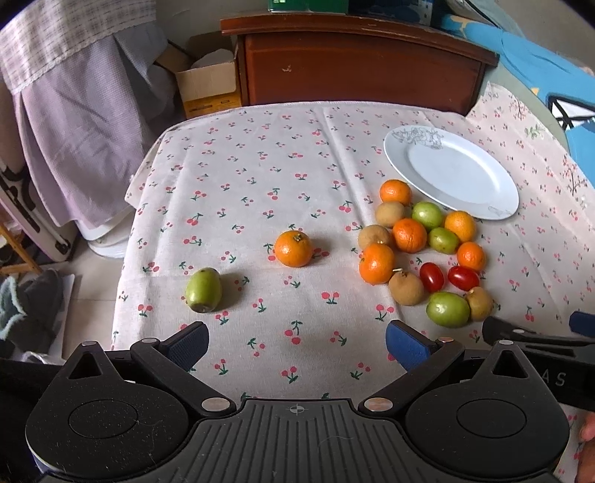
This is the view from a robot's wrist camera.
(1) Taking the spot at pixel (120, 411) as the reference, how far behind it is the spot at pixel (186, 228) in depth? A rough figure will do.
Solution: 21 centimetres
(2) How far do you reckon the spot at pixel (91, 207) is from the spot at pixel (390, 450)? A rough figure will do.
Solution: 63 centimetres
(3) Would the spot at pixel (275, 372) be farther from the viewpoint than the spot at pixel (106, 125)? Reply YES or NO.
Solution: NO
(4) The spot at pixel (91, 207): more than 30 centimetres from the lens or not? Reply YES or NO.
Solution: YES
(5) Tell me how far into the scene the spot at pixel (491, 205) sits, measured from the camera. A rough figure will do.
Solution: 27 centimetres
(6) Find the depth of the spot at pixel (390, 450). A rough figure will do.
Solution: 4 centimetres
